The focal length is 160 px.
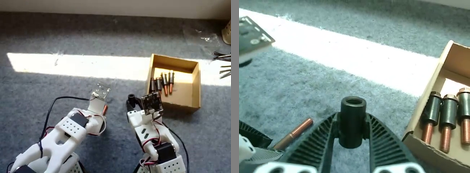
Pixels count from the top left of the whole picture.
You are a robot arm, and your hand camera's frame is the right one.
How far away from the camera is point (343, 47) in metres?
0.29

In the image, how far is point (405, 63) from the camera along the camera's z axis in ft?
0.88

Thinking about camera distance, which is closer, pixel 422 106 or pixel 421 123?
pixel 422 106

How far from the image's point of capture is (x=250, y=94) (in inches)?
9.14

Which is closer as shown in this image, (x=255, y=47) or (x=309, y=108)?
(x=255, y=47)

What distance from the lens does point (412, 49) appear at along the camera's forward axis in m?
0.29

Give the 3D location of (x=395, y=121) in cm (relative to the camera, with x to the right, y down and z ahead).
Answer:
(4.7, 4.5, 20.8)

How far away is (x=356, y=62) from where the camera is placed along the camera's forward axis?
0.885 feet

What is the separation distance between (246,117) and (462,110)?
0.28 m

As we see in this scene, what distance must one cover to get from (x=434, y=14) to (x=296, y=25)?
0.29 m

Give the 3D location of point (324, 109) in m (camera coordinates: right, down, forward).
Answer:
(-0.047, 0.030, 0.219)

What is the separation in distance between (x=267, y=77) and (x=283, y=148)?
121 millimetres

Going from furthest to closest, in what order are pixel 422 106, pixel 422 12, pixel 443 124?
pixel 422 12, pixel 443 124, pixel 422 106

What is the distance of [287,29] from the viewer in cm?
32.3

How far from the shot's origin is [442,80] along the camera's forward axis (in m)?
0.25

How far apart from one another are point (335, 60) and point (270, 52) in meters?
0.11

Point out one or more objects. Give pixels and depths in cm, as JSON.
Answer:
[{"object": "black sleeve", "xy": [352, 105], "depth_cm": 12.0}]

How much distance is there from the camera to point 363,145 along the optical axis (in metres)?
0.19
